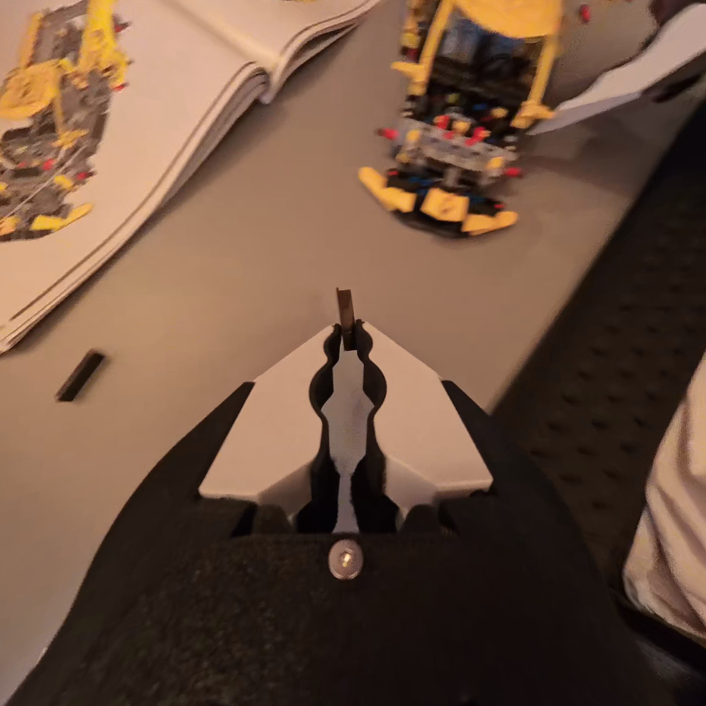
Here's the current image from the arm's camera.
| distance camera to point (40, 643) | 151 mm |
| further back: point (208, 452) or point (99, 144) | Point (99, 144) |
| lens-to-point (63, 567) distance | 158 mm |
| point (267, 243) depth (from camera) | 208 mm |
| 3D dist point (267, 243) to point (119, 420) | 144 mm |
| depth reading for point (54, 483) | 165 mm |
